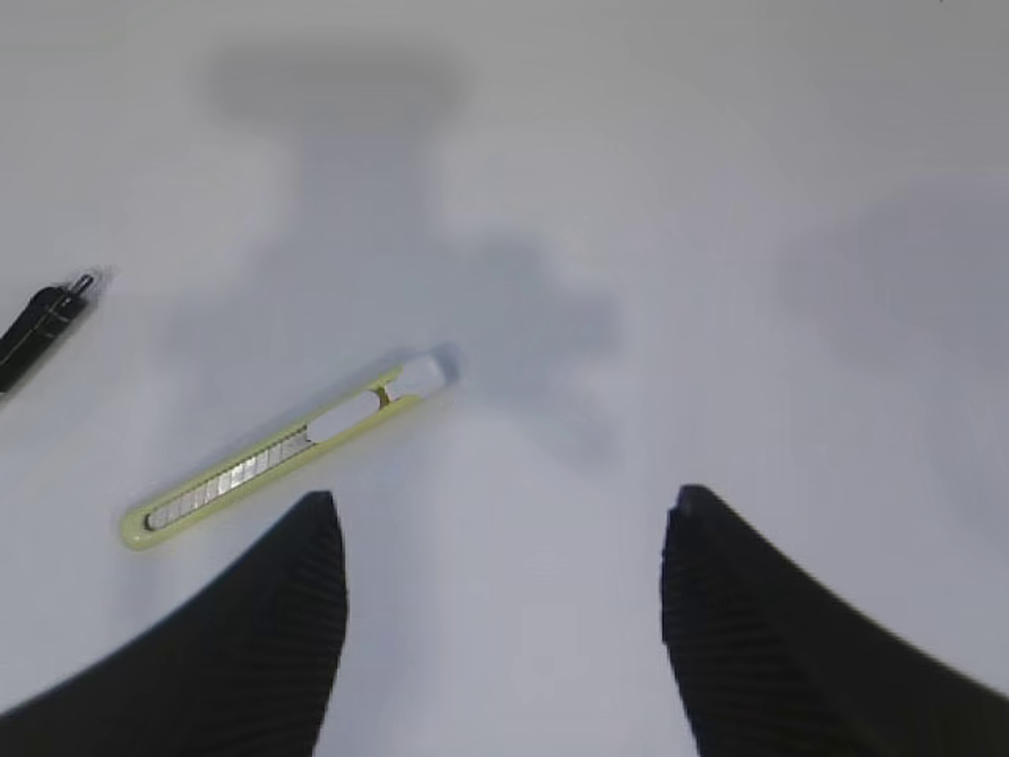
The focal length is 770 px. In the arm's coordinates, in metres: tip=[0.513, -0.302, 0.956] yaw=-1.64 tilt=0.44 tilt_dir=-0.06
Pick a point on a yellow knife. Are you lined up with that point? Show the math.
Yellow knife: at (286, 450)
Going straight down, the gripper lands at: (493, 422)
Offset right in the image: about -0.075 m
Offset up in the image: about -0.008 m
Image right, in the arm's axes = (cos(yaw), sin(yaw)) = (cos(-1.64), sin(-1.64)) = (-0.069, -0.998)
Image up, in the arm's axes = (-sin(yaw), cos(yaw)) = (0.998, -0.069)
Move = offset right * image right + offset up * image up = -0.075 * (-0.069, -0.998) + (-0.008) * (0.998, -0.069) = (-0.003, 0.075) m
Goal = tip + move = (0.513, -0.302) + (-0.003, 0.075) = (0.510, -0.227) m
Distance to move = sqrt((-0.003)^2 + 0.075^2) = 0.075 m
Lined up (within 0.02 m)? 0.075 >= 0.02, so no
